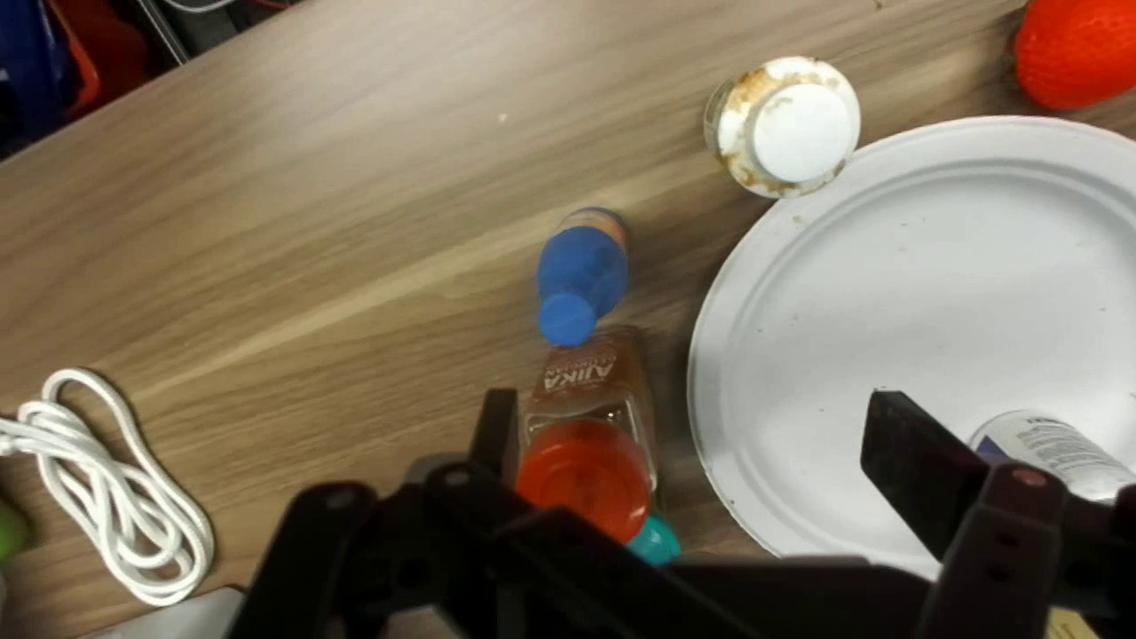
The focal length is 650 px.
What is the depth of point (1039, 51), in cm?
22.0
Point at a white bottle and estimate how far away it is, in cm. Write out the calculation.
Pixel: (783, 112)
Opposite edges: (719, 159), (856, 95)
Span in pixels = √((856 - 719)² + (159 - 95)²) = 151 px
Physical span ≈ 4.2 cm
Distance from the camera = focal length × physical span / span in pixels = 650 × 4.2 / 151 = 18.1 cm
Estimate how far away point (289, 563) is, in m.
0.092
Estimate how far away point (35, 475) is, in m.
0.371
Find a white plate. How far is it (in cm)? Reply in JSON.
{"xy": [933, 282], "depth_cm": 27.8}
